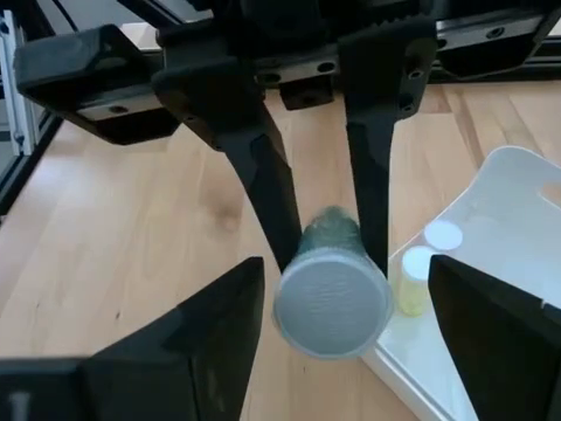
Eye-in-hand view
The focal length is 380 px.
In a depth map from this camera where larger values mean farther, would the yellow-green bottle near 414,287 have a larger value than the white cap near 331,301?
(A) no
(B) yes
=> (B)
From the camera's perspective, should a hand pushing the yellow-green bottle near 414,287 sideways toward the gripper start on its left or right side?
(A) right
(B) left
=> (A)
